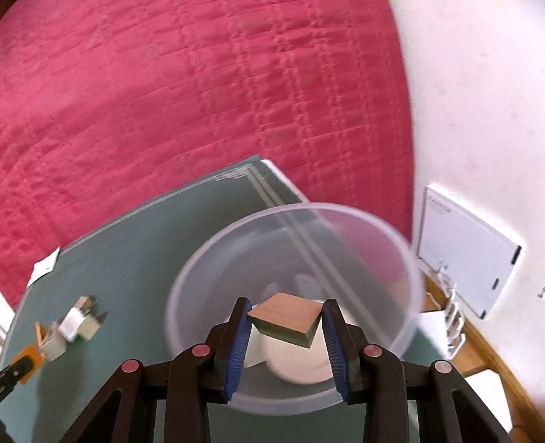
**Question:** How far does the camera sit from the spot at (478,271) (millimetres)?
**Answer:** I'd estimate 538 mm.

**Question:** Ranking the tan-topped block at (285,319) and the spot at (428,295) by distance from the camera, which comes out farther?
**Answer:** My answer is the spot at (428,295).

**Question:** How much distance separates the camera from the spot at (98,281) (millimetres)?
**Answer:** Close to 329 mm.

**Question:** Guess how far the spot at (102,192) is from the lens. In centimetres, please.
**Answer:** About 51.4 cm from the camera.

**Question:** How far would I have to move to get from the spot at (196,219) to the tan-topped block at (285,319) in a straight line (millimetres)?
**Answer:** Best guess: 326 mm.

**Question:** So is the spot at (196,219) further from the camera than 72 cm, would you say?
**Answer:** No.

